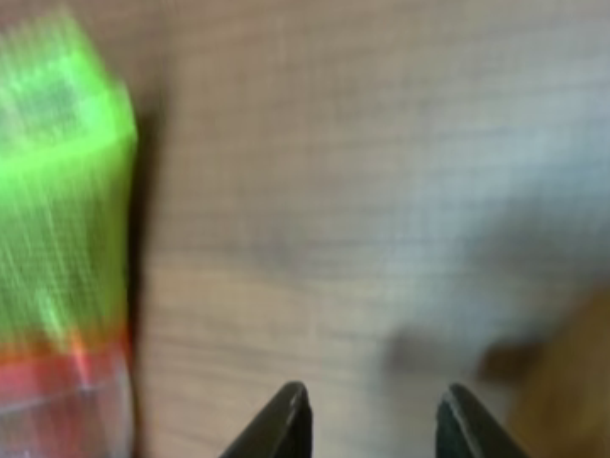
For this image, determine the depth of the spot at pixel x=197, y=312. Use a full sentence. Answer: Seen from the camera, the spot at pixel x=197, y=312 lies at a depth of 15.4 cm.
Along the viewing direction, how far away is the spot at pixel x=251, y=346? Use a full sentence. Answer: Along the camera's viewing axis, the spot at pixel x=251, y=346 is 14.7 cm out.
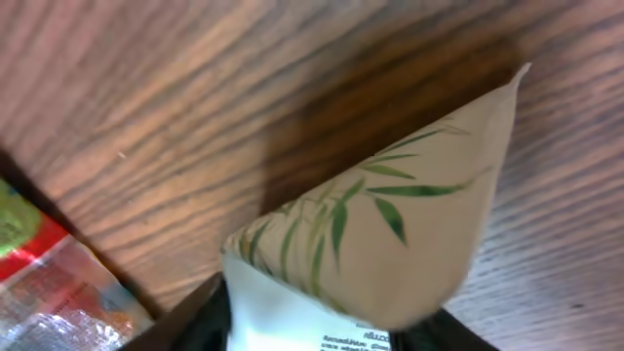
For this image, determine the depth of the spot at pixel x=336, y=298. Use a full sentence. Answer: Seen from the camera, the spot at pixel x=336, y=298 lies at a depth of 6.7 cm.
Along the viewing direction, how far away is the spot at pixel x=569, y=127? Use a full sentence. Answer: Along the camera's viewing axis, the spot at pixel x=569, y=127 is 8.4 cm out.
